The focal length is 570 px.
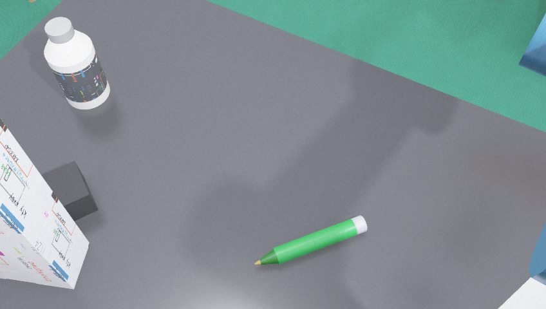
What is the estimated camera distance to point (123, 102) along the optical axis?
0.739 m

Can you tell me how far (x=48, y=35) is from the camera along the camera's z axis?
25.31 inches

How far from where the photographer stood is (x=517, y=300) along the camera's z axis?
27.7 centimetres

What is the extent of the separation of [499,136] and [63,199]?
524 mm

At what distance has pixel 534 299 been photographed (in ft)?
0.838

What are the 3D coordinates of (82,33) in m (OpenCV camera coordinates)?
(-0.229, -0.145, 0.678)

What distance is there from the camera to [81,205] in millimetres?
632

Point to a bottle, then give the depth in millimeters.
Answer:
(75, 65), 666 millimeters

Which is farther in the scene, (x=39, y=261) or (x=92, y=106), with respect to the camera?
(x=92, y=106)

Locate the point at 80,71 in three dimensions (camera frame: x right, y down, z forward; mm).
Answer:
(-230, -100, 676)

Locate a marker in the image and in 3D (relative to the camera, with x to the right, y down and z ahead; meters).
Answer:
[314, 241], at (0.045, 0.095, 0.613)

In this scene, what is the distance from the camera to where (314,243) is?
612 millimetres

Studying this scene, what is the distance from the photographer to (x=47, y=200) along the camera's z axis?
0.522 metres

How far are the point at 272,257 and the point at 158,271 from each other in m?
0.126

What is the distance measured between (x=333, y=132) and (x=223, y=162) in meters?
0.144

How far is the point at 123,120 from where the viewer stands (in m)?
0.724

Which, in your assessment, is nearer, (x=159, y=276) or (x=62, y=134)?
(x=159, y=276)

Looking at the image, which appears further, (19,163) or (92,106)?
(92,106)

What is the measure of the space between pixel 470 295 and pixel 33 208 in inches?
17.46
